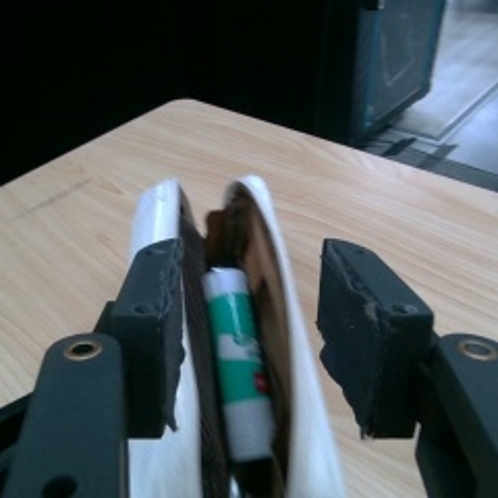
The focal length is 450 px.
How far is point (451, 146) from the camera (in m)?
1.589
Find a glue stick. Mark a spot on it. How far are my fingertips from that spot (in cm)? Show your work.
Where the fingertips would meet: pixel (250, 275), depth ≈ 11.2 cm
Glue stick: pixel (247, 411), depth ≈ 15.1 cm
Forward = object depth − fingertip depth = 15.1 − 11.2 = 3.9 cm
Right of the fingertips ≈ 0.2 cm
Down from the fingertips ≈ 4.8 cm
Distance = √(forward² + right² + down²) = √(3.9² + 0.2² + 4.8²) = 6.2 cm
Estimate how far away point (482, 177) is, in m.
1.430
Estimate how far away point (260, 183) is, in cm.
25.0
